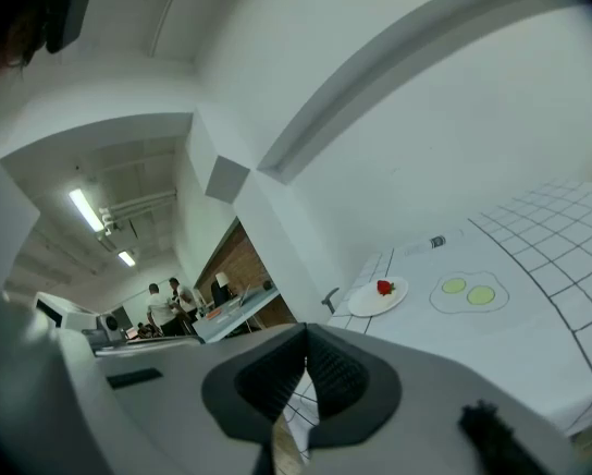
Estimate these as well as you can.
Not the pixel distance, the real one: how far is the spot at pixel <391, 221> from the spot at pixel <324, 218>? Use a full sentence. Measured in 3D, the distance from the spot at pixel <391, 221> to the spot at pixel <324, 218> is 36 centimeters.
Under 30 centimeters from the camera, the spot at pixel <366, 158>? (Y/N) N.
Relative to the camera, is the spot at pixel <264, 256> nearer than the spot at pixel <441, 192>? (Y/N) N.
